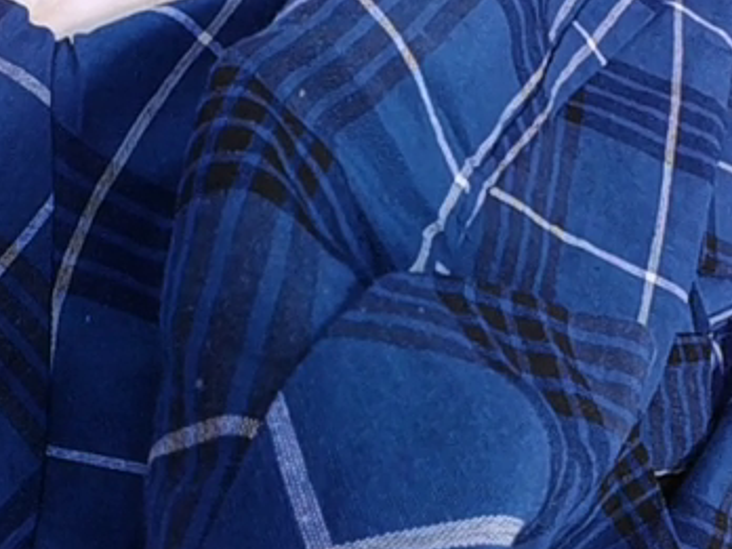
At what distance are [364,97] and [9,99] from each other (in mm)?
100

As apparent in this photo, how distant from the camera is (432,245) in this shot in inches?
7.29

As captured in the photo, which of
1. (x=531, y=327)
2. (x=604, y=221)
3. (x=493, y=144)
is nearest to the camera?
(x=531, y=327)

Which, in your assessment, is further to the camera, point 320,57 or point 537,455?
point 320,57

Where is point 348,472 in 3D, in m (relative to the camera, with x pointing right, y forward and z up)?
(-0.003, 0.111, -0.030)

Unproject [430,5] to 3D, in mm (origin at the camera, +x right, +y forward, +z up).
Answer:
(18, 191, 72)

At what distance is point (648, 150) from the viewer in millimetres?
251

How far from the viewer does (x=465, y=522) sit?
0.108m

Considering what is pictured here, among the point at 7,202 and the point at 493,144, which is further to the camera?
the point at 493,144

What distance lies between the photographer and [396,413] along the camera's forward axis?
120 millimetres

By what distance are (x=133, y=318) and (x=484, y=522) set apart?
114 millimetres

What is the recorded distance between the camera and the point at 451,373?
0.129 metres

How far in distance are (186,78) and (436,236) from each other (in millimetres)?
84

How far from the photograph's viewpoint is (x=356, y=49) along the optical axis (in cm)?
17.4

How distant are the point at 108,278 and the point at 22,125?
0.167 ft

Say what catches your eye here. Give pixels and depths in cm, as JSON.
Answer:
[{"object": "shirt", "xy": [316, 371], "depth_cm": 12.5}]

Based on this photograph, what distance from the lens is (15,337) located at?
0.178 metres

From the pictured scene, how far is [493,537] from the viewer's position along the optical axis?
109 millimetres
